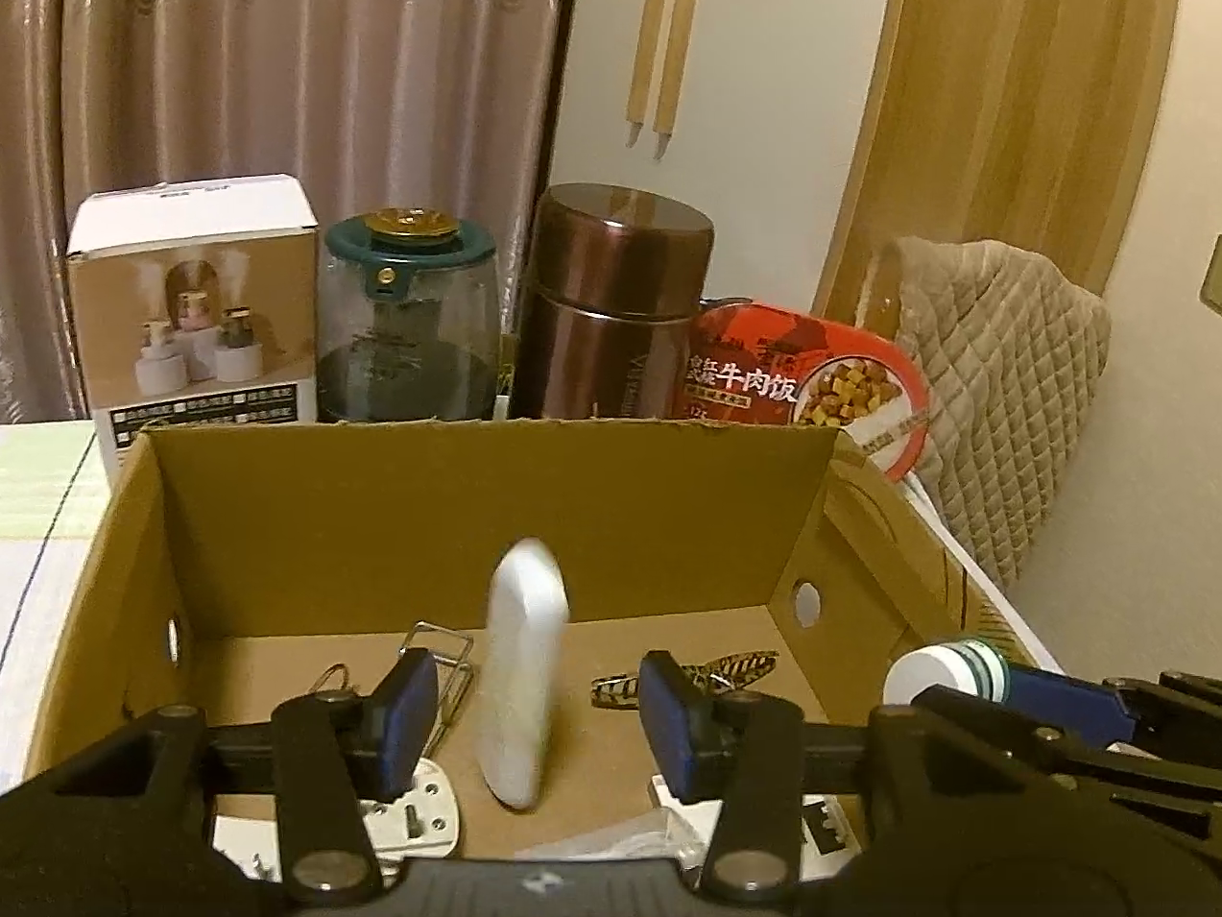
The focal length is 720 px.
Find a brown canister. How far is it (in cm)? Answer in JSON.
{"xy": [616, 259], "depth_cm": 39.3}
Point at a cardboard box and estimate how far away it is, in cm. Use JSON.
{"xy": [168, 255], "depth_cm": 30.7}
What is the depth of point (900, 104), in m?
0.487
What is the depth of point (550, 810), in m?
0.298
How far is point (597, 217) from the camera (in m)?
0.385
